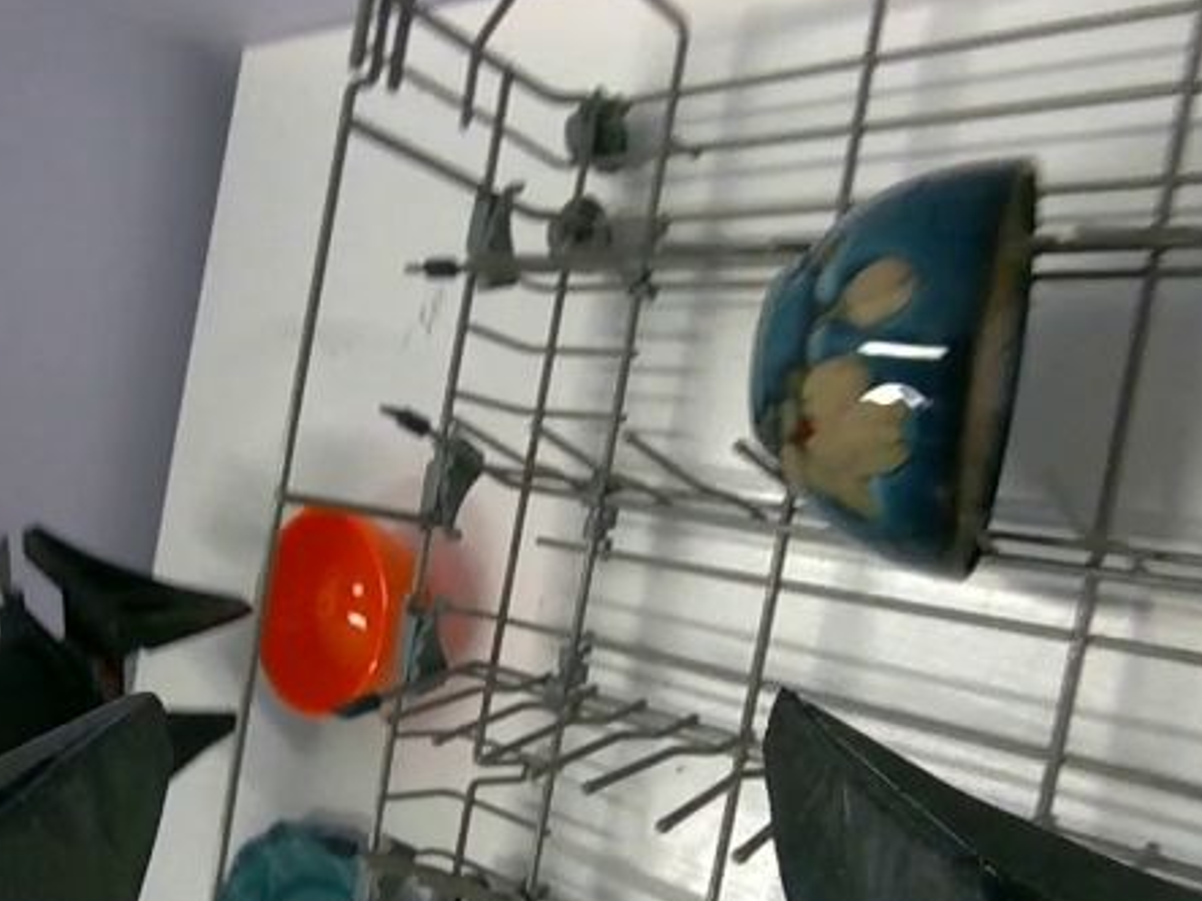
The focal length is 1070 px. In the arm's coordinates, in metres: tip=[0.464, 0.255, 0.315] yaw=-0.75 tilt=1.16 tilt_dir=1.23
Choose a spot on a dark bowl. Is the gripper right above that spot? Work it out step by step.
Dark bowl: at (885, 362)
Where the gripper would land: (1054, 717)
Gap right in the picture ≈ -0.004 m
Gap up in the picture ≈ 0.092 m
Picture right, in the arm's axes = (cos(yaw), sin(yaw)) = (cos(-0.75), sin(-0.75)) = (0.732, -0.682)
Picture up, in the arm's axes = (-sin(yaw), cos(yaw)) = (0.682, 0.732)
Move = gap right × picture right + gap up × picture up = -0.004 × (0.732, -0.682) + 0.092 × (0.682, 0.732) = (0.060, 0.070) m
Target = tip + move = (0.464, 0.255) + (0.060, 0.070) = (0.524, 0.325) m
Length of the move = √(0.060² + 0.070²) = 0.092 m
Lined up (within 0.02 m)? 0.092 ≥ 0.02, so no
